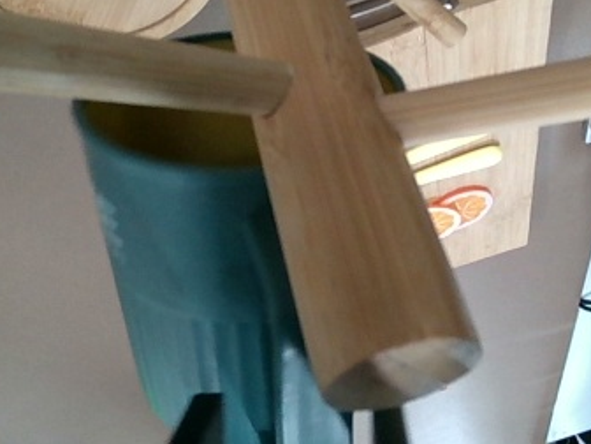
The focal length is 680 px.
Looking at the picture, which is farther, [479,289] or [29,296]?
[479,289]

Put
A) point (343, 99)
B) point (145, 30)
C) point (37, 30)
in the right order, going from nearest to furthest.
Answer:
point (37, 30)
point (343, 99)
point (145, 30)

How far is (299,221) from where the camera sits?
0.343 ft

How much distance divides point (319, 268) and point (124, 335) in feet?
2.011

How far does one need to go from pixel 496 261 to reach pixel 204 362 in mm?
618

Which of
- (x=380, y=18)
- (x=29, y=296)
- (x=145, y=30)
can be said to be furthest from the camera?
(x=29, y=296)

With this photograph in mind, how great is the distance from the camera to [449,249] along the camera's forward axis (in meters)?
0.647

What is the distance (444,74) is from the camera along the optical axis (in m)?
0.447

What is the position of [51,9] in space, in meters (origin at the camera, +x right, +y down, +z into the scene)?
(-0.125, -0.110, 0.356)

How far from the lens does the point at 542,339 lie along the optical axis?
3.124 feet

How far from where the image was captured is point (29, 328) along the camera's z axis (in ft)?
2.069

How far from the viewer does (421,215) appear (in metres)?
0.104

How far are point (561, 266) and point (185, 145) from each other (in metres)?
0.719

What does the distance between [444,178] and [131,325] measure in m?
0.408

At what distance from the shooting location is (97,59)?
3.60 inches

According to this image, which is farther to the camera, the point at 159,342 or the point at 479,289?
the point at 479,289

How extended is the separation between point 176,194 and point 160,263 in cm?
1.9

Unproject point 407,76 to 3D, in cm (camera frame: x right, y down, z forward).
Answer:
(7.4, -9.5, 44.1)

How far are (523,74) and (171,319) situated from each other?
8.7 cm

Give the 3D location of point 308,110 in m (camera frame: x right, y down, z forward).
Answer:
(0.002, -0.019, 0.113)

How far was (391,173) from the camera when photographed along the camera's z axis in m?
0.106

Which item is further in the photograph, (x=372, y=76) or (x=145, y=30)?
(x=145, y=30)

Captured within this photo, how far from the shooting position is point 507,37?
1.409ft
